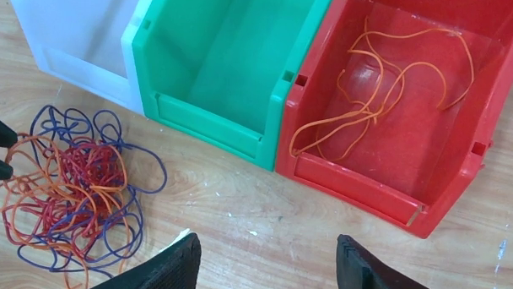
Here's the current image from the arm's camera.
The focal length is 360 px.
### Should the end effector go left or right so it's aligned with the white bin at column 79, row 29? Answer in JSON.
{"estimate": "left"}

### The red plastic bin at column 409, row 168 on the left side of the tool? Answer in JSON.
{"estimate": false}

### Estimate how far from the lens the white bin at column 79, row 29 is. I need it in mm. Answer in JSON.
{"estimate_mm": 337}

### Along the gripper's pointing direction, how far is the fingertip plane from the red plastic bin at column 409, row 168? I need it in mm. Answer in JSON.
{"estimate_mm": 120}

